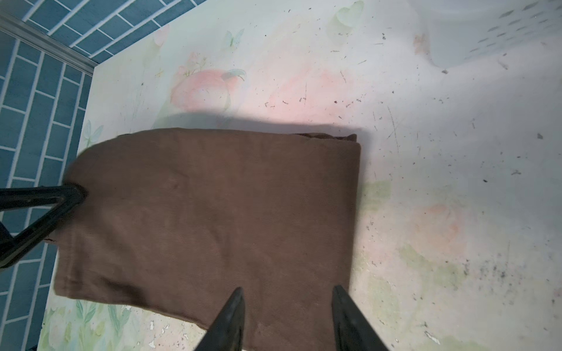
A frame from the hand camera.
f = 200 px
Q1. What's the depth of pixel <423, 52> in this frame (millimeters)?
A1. about 208 mm

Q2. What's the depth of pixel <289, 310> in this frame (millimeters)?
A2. about 202 mm

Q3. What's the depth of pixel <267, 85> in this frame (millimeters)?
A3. about 291 mm

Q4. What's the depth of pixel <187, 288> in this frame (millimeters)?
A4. about 248 mm

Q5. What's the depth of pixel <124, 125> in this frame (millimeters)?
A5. about 456 mm

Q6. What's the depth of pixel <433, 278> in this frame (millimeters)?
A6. about 176 mm

